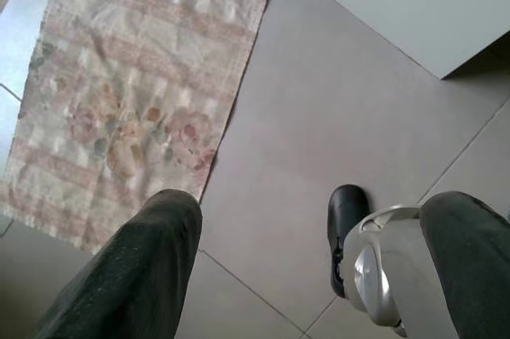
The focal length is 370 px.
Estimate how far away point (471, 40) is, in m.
0.42
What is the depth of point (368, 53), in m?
0.60
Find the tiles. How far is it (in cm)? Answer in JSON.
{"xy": [297, 111], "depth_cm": 62.7}
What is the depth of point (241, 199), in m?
0.65
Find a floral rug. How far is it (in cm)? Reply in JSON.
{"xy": [136, 92], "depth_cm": 64.9}
